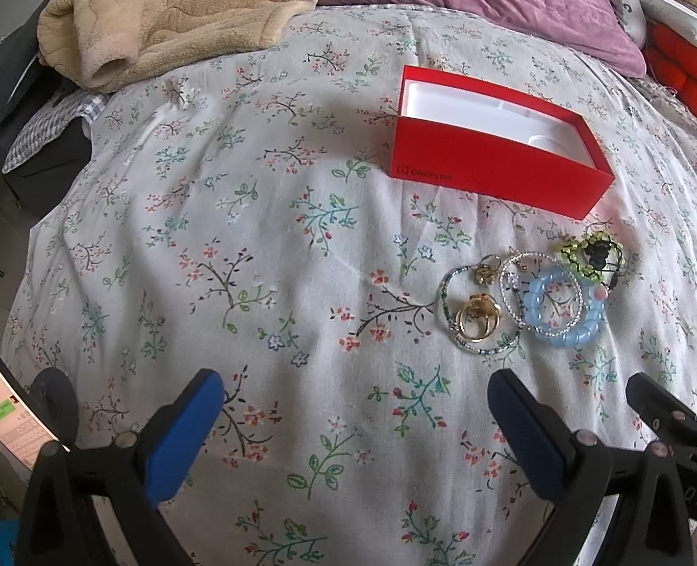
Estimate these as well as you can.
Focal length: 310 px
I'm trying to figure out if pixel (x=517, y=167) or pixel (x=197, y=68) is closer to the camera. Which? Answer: pixel (x=517, y=167)
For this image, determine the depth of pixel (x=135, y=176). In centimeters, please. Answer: 27.3 cm
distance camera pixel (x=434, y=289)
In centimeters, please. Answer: 18.6 cm
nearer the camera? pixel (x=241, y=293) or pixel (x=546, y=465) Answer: pixel (x=546, y=465)
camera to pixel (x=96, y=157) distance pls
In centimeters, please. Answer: 36.6 cm
